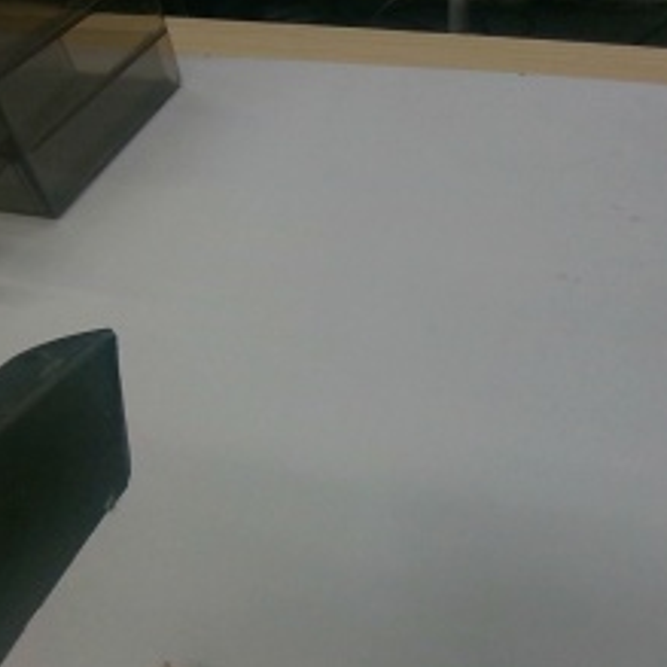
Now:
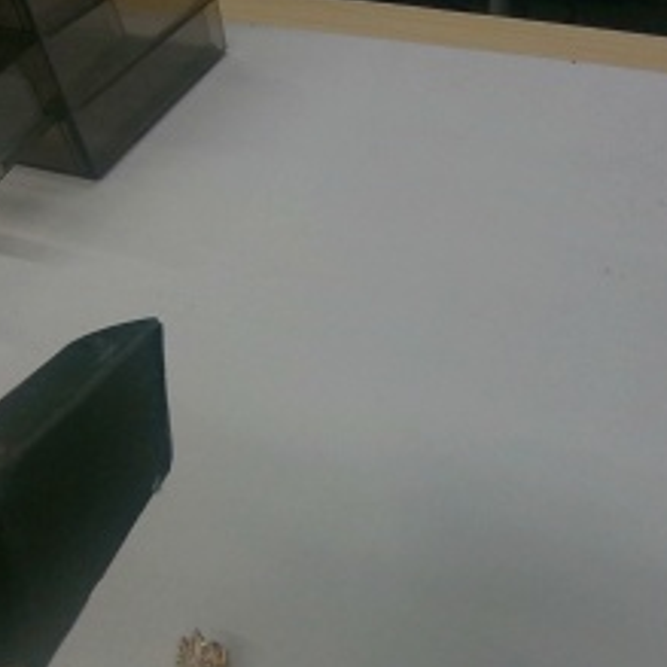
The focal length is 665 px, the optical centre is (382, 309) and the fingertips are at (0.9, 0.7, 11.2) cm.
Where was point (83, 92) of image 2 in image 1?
[36, 133]
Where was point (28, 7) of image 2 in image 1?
out of view
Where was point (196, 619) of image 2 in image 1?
[164, 649]
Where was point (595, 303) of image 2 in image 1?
[558, 310]
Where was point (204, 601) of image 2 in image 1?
[173, 630]
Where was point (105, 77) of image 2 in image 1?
[57, 116]
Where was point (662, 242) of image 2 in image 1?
[620, 246]
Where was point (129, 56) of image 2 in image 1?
[81, 94]
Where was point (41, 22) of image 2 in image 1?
out of view
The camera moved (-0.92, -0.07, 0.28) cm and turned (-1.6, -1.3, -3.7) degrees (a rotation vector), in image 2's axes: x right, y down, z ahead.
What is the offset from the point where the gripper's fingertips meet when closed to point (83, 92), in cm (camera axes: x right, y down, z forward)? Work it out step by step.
In image 1: (36, 133)
Lens distortion: small
Corrected for the turn = (36, 133) rotated by (1.6, 1.3, 3.7) degrees = (65, 94)
Shift in x = 65 - 83 = -18 px
Pixels from centre = 65 - 382 = -317 px
Depth = (focal length × move right - pixels from centre × move ahead) / shift = (665 × (-0.92) - (-317) × 0.28) / (-18) = (-611.8 - (-88.76)) / (-18) = -523.04 / (-18) = 29.1 cm
Right of the camera ≈ -13.2 cm
Down from the camera ≈ -9.6 cm
From the fingertips = (right, down, depth) - fingertips = (-13.2, -9.6, 29.1) - (0.9, 0.7, 11.2) = (-14.1, -10.3, 17.9) cm
Between the fingers? no
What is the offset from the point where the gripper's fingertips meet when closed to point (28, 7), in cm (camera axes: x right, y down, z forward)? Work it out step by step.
In image 1: out of view, so can't triangulate
Depth by eye ≈ 25.1 cm
Right of the camera ≈ -13.5 cm
Down from the camera ≈ -11.5 cm
From the fingertips = (right, down, depth) - fingertips = (-13.5, -11.5, 25.1) - (0.9, 0.7, 11.2) = (-14.4, -12.2, 13.9) cm
Between the fingers? no
